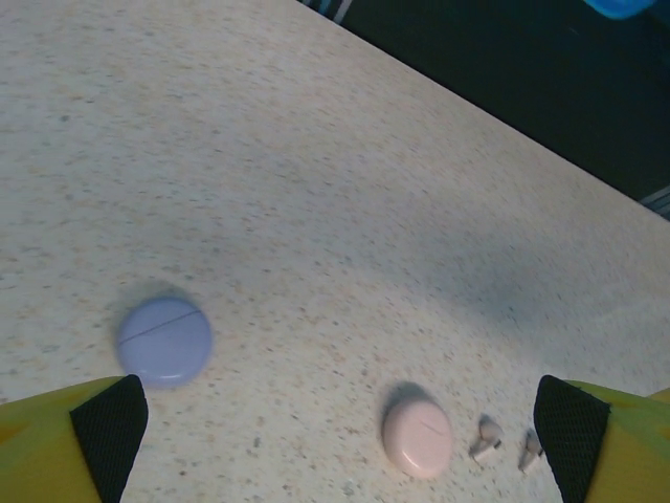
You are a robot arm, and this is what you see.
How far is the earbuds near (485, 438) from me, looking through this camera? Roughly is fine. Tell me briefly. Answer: Close to 12 in.
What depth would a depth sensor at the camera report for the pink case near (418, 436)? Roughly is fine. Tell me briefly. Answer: Depth: 10 in.
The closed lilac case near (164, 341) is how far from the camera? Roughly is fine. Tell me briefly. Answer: Approximately 8 in.
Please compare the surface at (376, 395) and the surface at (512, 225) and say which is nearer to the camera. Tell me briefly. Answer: The surface at (376, 395), I think.
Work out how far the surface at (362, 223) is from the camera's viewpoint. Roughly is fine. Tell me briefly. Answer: That's 13 in.
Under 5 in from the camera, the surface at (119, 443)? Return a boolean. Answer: true
